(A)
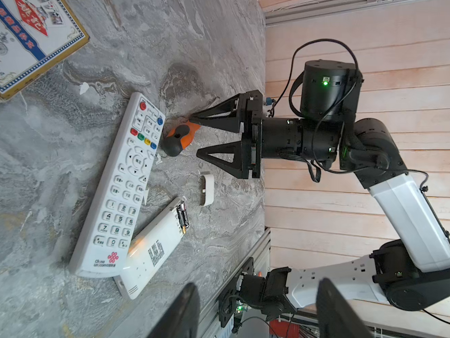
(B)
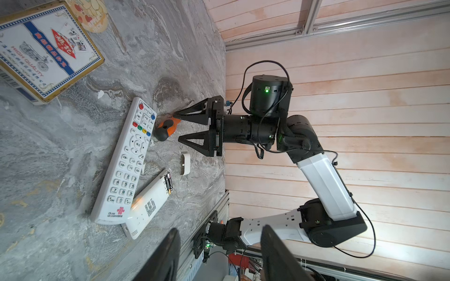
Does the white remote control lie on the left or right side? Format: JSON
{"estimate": "left"}
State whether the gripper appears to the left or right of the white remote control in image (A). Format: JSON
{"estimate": "right"}
